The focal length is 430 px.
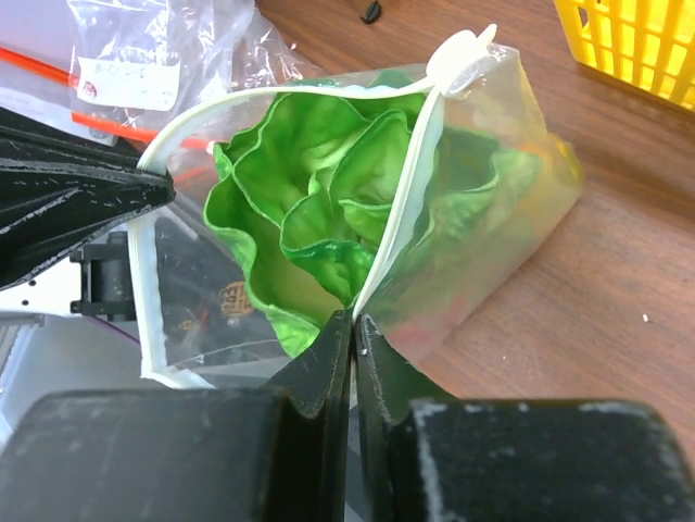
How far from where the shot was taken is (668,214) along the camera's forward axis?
0.322m

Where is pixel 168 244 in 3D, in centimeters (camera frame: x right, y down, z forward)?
(-9.2, -1.2, 20.8)

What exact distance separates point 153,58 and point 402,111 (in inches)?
19.08

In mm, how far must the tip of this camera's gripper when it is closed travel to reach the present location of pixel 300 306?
28

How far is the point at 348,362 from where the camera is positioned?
0.096m

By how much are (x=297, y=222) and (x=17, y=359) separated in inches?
31.69

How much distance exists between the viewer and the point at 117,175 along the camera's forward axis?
172mm

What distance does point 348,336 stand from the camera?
118 mm

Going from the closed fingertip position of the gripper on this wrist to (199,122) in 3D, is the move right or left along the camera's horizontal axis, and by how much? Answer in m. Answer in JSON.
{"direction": "left", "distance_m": 0.061}

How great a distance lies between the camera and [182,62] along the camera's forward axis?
50.6 cm

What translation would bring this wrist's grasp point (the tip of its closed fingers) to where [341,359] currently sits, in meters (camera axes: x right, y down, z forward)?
(-0.002, 0.004, -0.049)

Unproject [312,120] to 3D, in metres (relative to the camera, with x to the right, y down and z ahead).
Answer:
(-0.017, -0.056, 0.162)

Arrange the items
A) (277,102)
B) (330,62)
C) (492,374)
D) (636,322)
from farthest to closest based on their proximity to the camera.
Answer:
(330,62) > (492,374) > (636,322) > (277,102)

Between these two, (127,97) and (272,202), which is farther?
(127,97)

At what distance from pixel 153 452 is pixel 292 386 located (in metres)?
0.052

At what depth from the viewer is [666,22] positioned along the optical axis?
21.6 centimetres

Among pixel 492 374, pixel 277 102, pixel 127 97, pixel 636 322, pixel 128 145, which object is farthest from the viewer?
pixel 128 145

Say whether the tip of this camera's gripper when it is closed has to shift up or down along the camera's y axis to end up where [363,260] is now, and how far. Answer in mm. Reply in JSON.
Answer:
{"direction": "up", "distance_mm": 21}

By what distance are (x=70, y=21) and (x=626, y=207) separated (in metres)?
0.649

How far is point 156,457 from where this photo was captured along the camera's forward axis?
31mm

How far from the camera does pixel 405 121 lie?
15.4 centimetres

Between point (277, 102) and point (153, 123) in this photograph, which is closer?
point (277, 102)

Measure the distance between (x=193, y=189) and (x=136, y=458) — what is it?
18.7cm

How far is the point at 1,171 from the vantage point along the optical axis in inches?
5.76

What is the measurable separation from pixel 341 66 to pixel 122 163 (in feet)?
1.097

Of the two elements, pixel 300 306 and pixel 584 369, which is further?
pixel 584 369

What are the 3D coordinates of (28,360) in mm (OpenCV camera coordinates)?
(-546, 154, 704)
